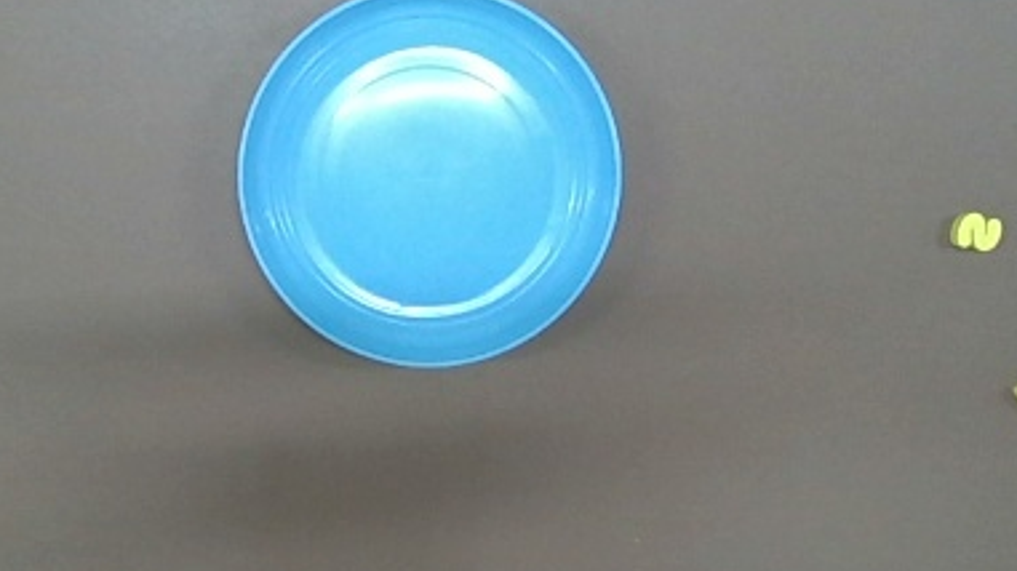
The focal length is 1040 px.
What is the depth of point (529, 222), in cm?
55.3
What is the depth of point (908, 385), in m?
0.586
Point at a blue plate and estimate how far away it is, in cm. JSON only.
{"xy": [431, 174], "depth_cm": 54.8}
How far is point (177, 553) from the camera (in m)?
0.579
